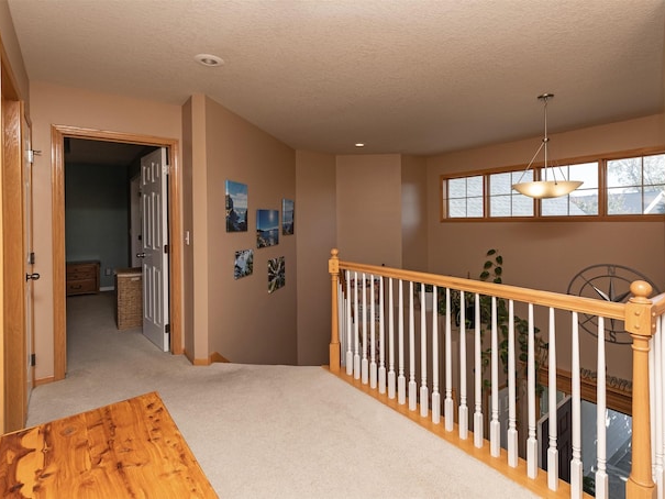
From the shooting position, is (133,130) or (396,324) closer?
(133,130)

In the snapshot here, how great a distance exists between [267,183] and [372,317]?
2.58 m

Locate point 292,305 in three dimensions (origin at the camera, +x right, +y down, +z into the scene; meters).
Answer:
(-0.56, 0.78, 5.78)

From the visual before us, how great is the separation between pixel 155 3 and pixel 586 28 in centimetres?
240

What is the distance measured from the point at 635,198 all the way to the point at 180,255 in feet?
16.0

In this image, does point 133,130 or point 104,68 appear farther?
point 133,130

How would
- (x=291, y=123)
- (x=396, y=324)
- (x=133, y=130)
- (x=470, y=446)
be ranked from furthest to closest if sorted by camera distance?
(x=396, y=324)
(x=291, y=123)
(x=133, y=130)
(x=470, y=446)

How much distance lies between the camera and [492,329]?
2.17 meters

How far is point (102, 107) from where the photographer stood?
3444 mm

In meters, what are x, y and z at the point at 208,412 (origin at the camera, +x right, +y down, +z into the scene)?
(-0.81, 1.06, 2.65)

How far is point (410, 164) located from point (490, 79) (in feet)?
10.8

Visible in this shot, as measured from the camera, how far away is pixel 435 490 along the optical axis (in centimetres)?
190

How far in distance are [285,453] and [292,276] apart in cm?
370

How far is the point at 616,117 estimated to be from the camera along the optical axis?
433 cm

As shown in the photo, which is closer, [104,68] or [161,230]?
[104,68]

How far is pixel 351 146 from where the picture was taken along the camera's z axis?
569cm

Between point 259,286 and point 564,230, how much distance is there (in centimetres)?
376

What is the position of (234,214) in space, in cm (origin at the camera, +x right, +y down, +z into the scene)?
(-97, -34, 405)

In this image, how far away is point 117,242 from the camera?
764 cm

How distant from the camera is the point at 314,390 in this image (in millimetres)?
2993

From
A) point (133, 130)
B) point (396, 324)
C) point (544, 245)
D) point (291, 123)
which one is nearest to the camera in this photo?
point (133, 130)

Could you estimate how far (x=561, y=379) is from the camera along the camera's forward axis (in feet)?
15.6

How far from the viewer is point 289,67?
291 cm
